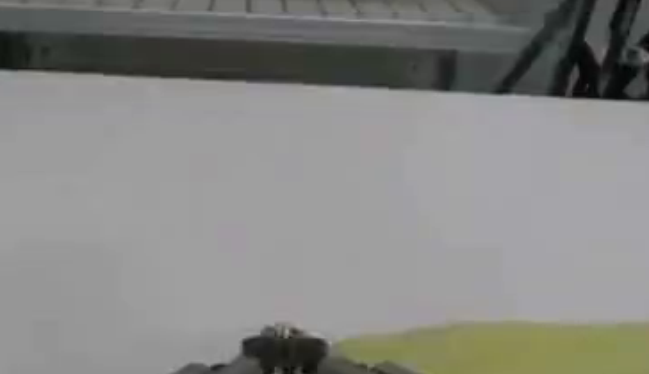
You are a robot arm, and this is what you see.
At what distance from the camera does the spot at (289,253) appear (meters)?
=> 0.278 meters
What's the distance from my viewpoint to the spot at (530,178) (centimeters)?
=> 37.4 centimeters
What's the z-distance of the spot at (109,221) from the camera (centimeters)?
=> 28.2 centimeters
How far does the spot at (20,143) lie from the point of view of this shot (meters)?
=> 0.340 meters
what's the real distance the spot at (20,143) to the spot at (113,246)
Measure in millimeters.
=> 127 millimeters
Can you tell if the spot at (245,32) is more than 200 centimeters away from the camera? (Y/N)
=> N
